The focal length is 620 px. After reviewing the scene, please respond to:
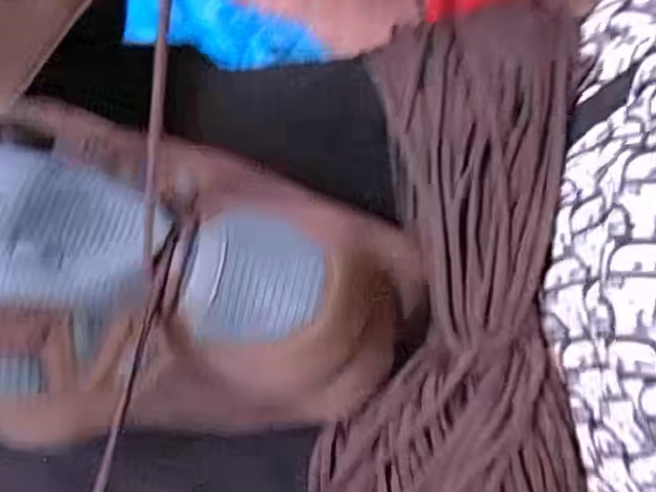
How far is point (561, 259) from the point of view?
0.337m

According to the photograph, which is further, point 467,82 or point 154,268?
point 467,82

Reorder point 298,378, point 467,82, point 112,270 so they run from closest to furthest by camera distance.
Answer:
point 112,270
point 298,378
point 467,82

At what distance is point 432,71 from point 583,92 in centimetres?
8.6

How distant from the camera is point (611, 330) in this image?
0.895 ft

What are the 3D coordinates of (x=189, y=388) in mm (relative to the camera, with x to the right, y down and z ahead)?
(-69, 70, 301)

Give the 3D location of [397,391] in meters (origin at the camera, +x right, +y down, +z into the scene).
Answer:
(0.036, 0.076, 0.327)

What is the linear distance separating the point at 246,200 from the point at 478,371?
0.477 feet

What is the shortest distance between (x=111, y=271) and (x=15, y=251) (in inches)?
1.72

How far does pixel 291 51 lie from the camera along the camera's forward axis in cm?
79.3

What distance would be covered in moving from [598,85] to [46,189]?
30.4 cm

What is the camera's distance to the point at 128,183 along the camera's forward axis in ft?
0.967

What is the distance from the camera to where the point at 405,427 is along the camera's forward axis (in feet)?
1.054

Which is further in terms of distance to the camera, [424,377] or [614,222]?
[424,377]

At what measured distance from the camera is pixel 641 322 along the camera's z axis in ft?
0.866

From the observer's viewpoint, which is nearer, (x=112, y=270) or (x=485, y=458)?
(x=112, y=270)

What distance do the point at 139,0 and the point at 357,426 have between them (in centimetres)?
66.0

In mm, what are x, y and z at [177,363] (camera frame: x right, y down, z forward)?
(-71, 56, 288)

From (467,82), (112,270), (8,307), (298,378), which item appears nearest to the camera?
(8,307)

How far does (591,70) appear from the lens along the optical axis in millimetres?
393

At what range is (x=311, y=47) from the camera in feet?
2.641

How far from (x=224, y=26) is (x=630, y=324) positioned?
2.120 feet

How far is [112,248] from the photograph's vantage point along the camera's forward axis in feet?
0.924
